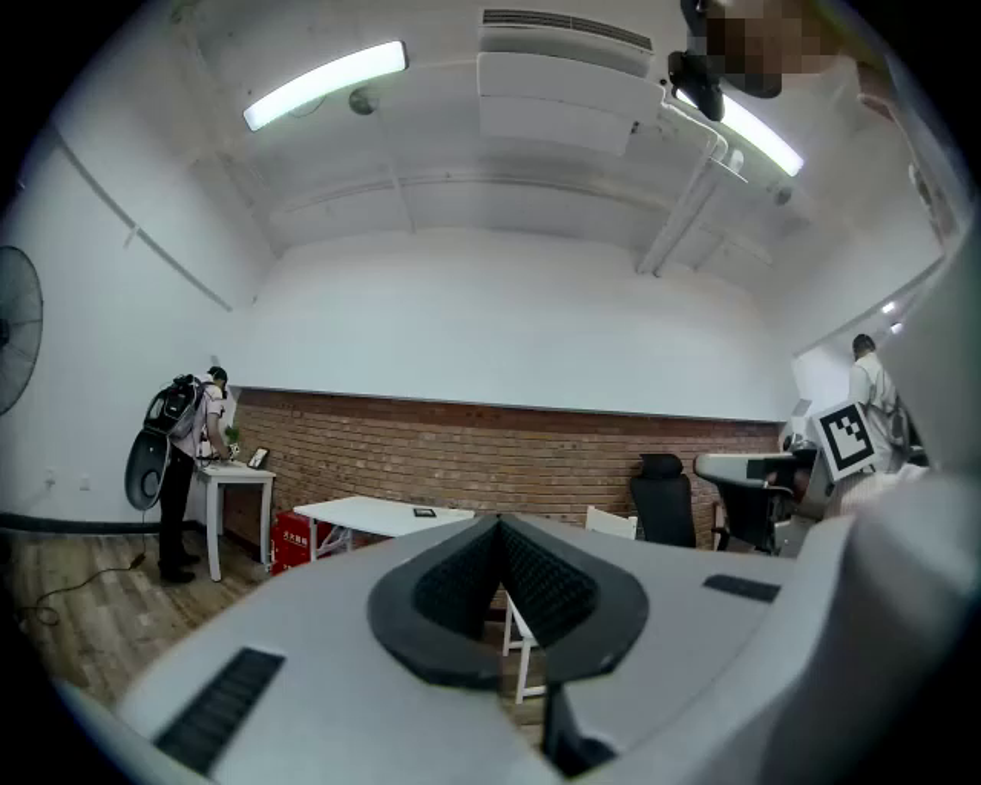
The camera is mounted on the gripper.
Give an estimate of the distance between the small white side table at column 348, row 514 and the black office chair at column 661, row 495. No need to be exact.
My estimate is 176 cm.

